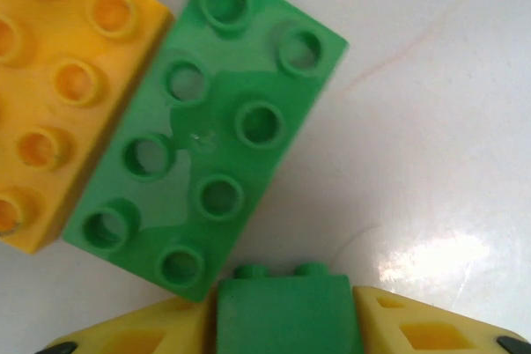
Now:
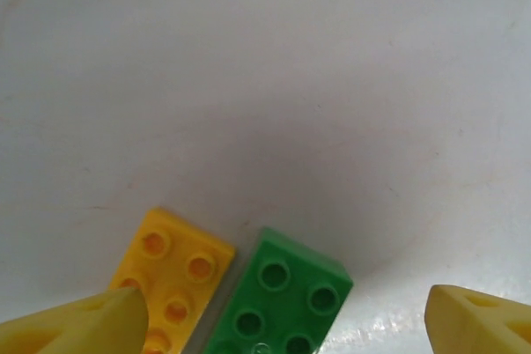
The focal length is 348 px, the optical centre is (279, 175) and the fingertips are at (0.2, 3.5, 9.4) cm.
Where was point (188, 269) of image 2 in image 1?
[93, 9]
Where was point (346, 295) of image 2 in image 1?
[340, 55]
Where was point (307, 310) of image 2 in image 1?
[278, 63]
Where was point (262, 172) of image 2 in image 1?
out of view
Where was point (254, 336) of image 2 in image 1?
[194, 102]
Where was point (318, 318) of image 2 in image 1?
[295, 79]
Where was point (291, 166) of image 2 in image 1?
out of view
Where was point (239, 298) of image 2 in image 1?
[171, 40]
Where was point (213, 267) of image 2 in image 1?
[135, 14]
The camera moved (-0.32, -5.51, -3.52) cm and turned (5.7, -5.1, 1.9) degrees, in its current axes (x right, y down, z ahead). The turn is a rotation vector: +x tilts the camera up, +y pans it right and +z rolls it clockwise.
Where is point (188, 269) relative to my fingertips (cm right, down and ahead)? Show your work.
Same point in image 1: (93, 9)
Lens distortion: small
Corrected for the turn = (93, 9) rotated by (-5.7, 5.1, -1.9) degrees = (133, 61)
Disparity in y = 61 − 269 = -208 px
Pixels from centre = 61 − 175 = -114 px
Depth = (focal length × move down − pixels from centre × move ahead) / disparity = (348 × (-5.51) − (-114) × (-3.52)) / (-208) = (-1917.48 − 401.28) / (-208) = -2318.76 / (-208) = 11.1 cm
Right of the camera = (x − centre x) × depth / focal length = (188 − 279) × 11.1 / 348 = -2.9 cm
Down from the camera = (y − centre y) × depth / focal length = (269 − 175) × 11.1 / 348 = 3.0 cm
From the fingertips = (right, down, depth) − fingertips = (-2.9, 3.0, 11.1) − (0.2, 3.5, 9.4) = (-3.1, -0.5, 1.7) cm
Would the fingertips close on that exact spot? no
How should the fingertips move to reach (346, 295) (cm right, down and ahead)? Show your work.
Same point in image 1: (340, 55)
Lens distortion: small
Corrected for the turn = (340, 55) rotated by (-5.7, 5.1, -1.9) degrees = (367, 88)
Disparity in y = 88 − 295 = -207 px
Pixels from centre = 88 − 175 = -87 px
Depth = (focal length × move down − pixels from centre × move ahead) / disparity = (348 × (-5.51) − (-87) × (-3.52)) / (-207) = (-1917.48 − 306.24) / (-207) = -2223.72 / (-207) = 10.7 cm
Right of the camera = (x − centre x) × depth / focal length = (346 − 279) × 10.7 / 348 = 2.1 cm
Down from the camera = (y − centre y) × depth / focal length = (295 − 175) × 10.7 / 348 = 3.7 cm
From the fingertips = (right, down, depth) − fingertips = (2.1, 3.7, 10.7) − (0.2, 3.5, 9.4) = (1.9, 0.2, 1.3) cm
Would the fingertips close on that exact spot? maybe
